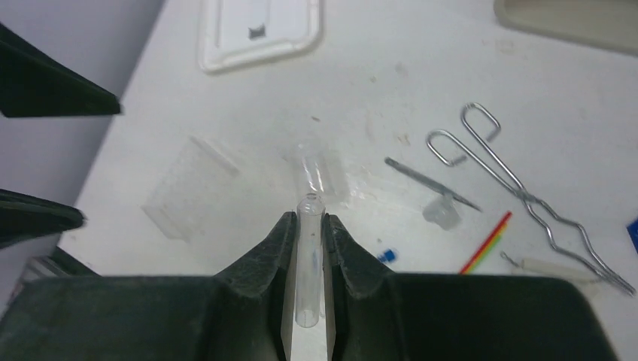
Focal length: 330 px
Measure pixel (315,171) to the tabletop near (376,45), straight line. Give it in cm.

The straight-line distance between pixel (315,171) and the tabletop near (376,45) is 19.3 centimeters.

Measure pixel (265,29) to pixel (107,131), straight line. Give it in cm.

The straight-line distance between pixel (265,29) and pixel (107,131) is 38.5 centimeters.

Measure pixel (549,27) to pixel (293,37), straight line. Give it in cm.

The straight-line distance between pixel (549,27) and pixel (293,37) is 32.6 centimeters.

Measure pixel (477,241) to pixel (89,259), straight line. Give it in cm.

The straight-line distance between pixel (477,241) and pixel (89,259) is 60.1 centimeters.

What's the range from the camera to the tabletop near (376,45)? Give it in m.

The tabletop near (376,45) lies at roughly 0.446 meters from the camera.

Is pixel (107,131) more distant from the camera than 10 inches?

Yes.

